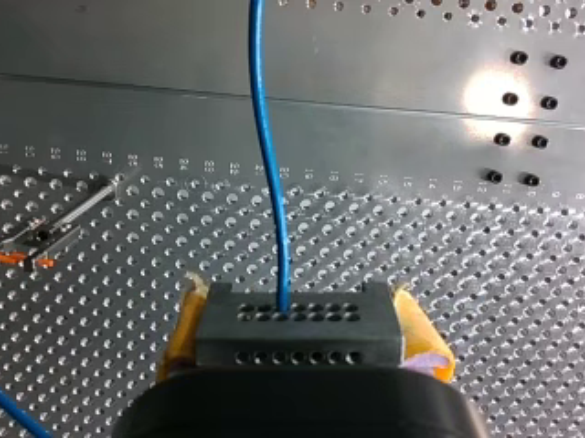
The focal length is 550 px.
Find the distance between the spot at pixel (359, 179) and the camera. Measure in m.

0.443 metres.

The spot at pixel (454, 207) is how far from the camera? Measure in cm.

45.0 centimetres.

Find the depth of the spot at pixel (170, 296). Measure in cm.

47.1 centimetres.

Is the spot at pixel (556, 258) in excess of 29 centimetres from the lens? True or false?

True.

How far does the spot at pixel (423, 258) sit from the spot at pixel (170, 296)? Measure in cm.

21.8 centimetres.

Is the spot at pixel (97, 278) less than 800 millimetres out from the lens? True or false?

True.

